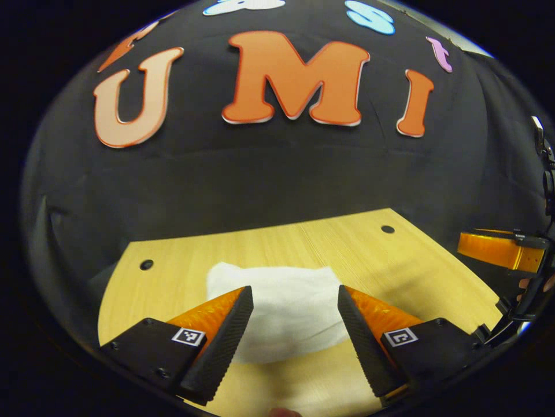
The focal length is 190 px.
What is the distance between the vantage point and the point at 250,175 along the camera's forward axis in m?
0.336

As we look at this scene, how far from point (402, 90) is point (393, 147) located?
160 millimetres

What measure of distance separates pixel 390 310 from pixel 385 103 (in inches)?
15.77

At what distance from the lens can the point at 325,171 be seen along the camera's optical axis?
0.353m

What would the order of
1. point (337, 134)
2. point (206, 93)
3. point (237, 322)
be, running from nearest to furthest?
point (237, 322) < point (206, 93) < point (337, 134)

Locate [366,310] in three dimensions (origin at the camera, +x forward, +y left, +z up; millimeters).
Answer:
(93, -56, -76)

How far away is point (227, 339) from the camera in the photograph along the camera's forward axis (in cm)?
7.8

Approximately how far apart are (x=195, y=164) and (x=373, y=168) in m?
0.372

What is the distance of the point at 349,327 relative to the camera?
0.095m

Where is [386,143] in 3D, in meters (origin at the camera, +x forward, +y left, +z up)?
(0.339, -0.241, 0.169)

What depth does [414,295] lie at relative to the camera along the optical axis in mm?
212

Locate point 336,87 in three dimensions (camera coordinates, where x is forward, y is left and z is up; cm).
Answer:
(23.8, -9.3, 23.3)

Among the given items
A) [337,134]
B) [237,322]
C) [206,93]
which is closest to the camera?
[237,322]

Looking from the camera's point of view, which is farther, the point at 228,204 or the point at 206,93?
the point at 228,204

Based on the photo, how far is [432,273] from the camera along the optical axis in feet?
0.792

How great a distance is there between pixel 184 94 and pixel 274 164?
222 millimetres

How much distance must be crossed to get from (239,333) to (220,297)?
0.120 ft

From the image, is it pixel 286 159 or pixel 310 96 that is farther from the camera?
pixel 286 159

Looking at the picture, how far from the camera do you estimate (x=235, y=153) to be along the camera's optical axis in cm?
30.5

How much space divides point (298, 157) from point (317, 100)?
0.408 ft

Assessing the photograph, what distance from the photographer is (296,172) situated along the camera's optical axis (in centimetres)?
34.4

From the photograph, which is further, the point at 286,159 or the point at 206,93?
the point at 286,159

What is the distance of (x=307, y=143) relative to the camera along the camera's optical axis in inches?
12.12
